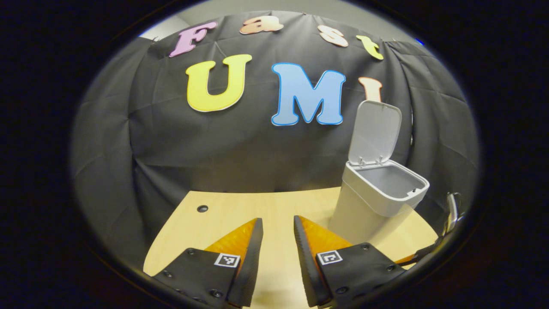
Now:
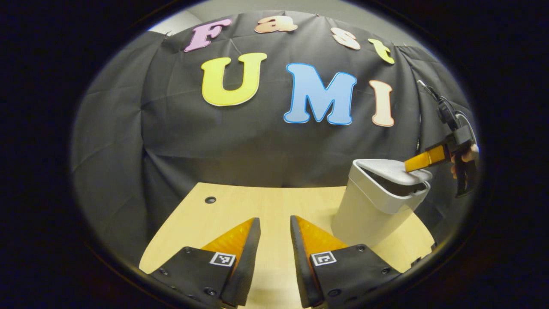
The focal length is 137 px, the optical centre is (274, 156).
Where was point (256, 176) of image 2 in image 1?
[248, 182]
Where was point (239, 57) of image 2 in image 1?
[224, 60]
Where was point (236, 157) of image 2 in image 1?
[226, 163]
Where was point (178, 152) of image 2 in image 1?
[167, 161]
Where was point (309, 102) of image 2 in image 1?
[297, 103]
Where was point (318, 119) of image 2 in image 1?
[307, 120]
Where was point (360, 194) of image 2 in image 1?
[355, 196]
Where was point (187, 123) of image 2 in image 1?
[174, 131]
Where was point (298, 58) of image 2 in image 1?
[284, 57]
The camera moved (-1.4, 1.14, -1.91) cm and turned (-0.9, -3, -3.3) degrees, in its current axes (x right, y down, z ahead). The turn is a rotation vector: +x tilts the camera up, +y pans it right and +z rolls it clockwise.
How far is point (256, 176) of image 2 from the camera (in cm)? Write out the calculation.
Same point in image 1: (248, 182)
Lens distortion: small
Without the rotation = (248, 182) rotated by (0.9, 3, 3.3) degrees = (254, 178)
Disparity in x = 254 − 256 = -2 px, too small to triangulate
Depth ≈ 69.1 cm
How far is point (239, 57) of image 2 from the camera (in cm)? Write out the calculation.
Same point in image 1: (224, 60)
Lens distortion: too large to triangulate
Depth ≈ 47.5 cm
